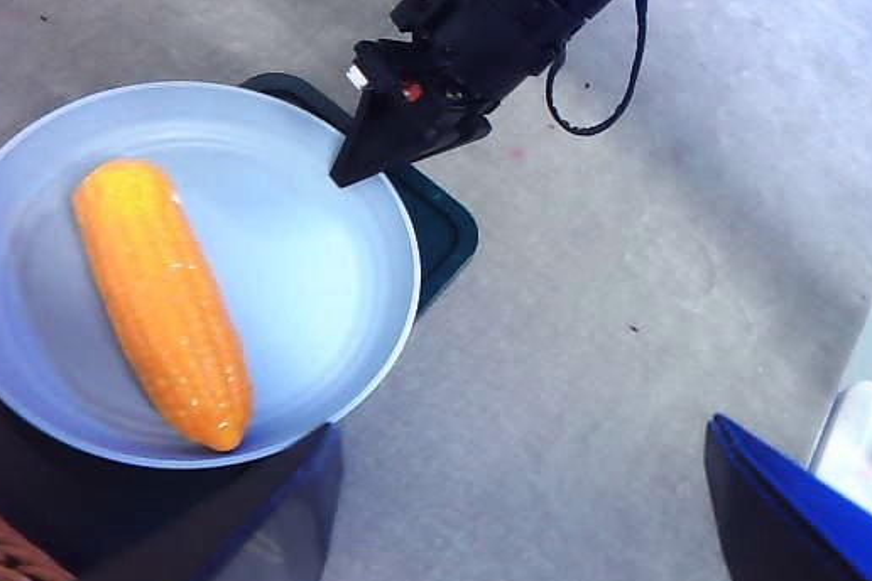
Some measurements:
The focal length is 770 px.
Relative to the corn, is steering to the left a move away from or toward it? -> Toward.
Does hugging the right side of the frame give less or more clearance from the corn than hugging the left side? -> More.
